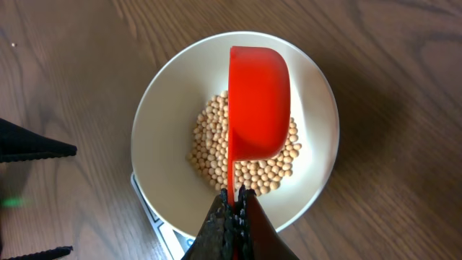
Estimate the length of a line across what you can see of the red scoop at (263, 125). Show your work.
Physical size ≈ 2.8 cm
Endpoints: (228, 125), (288, 126)
Size in pixels = √((288 - 228)² + (126 - 125)²) = 60 px
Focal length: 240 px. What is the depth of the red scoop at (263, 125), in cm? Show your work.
Depth = focal length × physical size / size in pixels = 240 × 2.8 / 60 = 11.2 cm
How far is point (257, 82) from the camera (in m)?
0.105
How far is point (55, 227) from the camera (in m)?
0.345
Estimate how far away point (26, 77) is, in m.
0.465
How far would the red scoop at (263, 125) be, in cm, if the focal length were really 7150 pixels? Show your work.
Depth = focal length × physical size / size in pixels = 7150 × 2.8 / 60 = 333.7 cm
